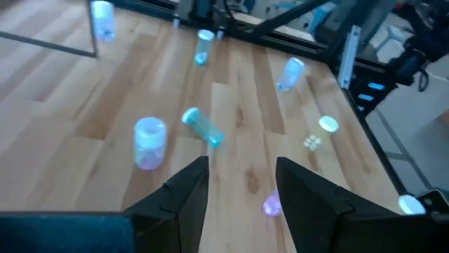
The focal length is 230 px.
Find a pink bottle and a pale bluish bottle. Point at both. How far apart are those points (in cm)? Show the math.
Pink bottle: pixel (271, 207), depth ≈ 28.0 cm
Pale bluish bottle: pixel (295, 67), depth ≈ 44.2 cm
Offset across the image ≈ 23.1 cm
Depth offset = 44.2 - 28.0 = 16.2 cm
Distance = √(offset across the image² + depth offset²) = √(23.1² + 16.2²) = 28.2 cm
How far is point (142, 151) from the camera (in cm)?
24.8
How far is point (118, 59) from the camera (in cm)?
40.0
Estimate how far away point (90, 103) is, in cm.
31.9
